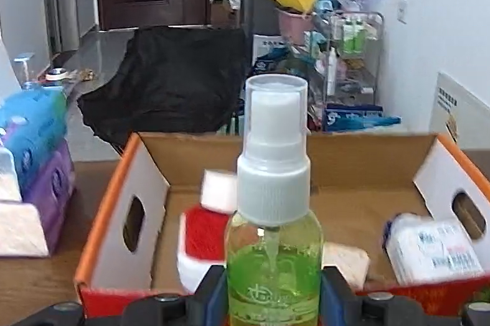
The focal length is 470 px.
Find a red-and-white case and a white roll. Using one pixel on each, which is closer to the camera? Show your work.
Red-and-white case: at (203, 239), depth ≈ 28.6 cm
White roll: at (220, 190), depth ≈ 33.7 cm
Depths: 28.6 < 33.7
Closer to the camera: red-and-white case
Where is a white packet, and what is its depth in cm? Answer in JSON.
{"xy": [434, 249], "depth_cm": 33.9}
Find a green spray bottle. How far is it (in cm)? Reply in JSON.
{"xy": [273, 295], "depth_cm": 13.0}
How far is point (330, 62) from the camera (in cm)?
201.1
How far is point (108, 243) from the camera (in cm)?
32.0
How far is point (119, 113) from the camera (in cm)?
152.2
